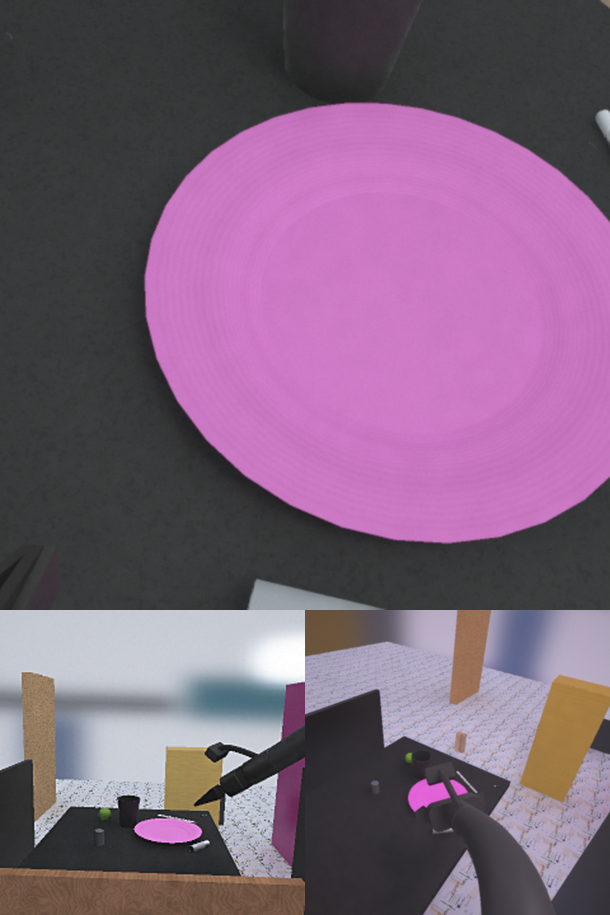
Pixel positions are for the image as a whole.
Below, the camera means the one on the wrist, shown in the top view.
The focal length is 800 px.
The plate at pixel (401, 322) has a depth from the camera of 0.323 m.
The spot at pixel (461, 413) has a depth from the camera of 0.304 m.
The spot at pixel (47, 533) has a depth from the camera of 0.266 m.
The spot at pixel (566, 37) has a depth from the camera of 0.449 m.
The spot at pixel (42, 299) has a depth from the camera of 0.314 m.
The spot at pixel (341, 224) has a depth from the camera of 0.348 m.
